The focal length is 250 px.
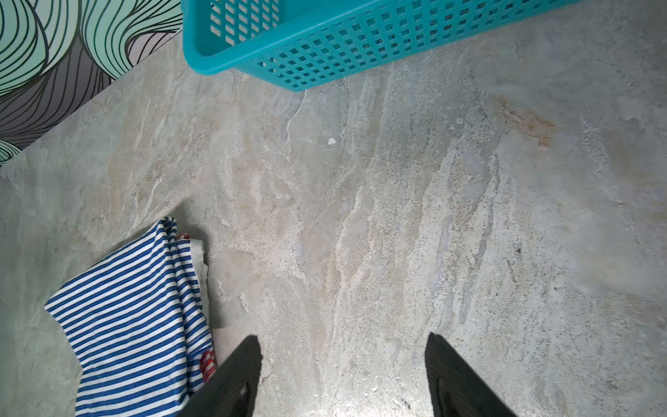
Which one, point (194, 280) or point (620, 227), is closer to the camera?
point (620, 227)

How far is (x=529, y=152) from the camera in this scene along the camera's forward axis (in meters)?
0.192

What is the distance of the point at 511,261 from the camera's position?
0.190 m

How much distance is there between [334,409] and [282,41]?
0.290m

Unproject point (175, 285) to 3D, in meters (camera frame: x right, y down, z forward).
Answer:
(-0.174, 0.080, 0.279)

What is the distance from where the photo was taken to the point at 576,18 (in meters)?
0.188

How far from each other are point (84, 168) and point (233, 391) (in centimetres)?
56.6

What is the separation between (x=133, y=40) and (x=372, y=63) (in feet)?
1.386

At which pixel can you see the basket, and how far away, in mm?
[323,63], 226 mm

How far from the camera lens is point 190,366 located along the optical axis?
0.265 meters

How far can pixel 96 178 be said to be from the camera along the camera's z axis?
0.432 m

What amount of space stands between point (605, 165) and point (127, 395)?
0.488 meters

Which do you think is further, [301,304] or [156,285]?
[156,285]

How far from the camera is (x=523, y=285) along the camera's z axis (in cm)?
18.6

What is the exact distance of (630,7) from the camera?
0.576ft

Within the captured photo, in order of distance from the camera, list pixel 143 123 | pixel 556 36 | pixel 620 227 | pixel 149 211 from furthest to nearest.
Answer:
pixel 143 123 > pixel 149 211 > pixel 556 36 > pixel 620 227

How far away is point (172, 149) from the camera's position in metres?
0.363

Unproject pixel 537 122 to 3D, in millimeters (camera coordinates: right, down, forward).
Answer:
(163, -64, 192)
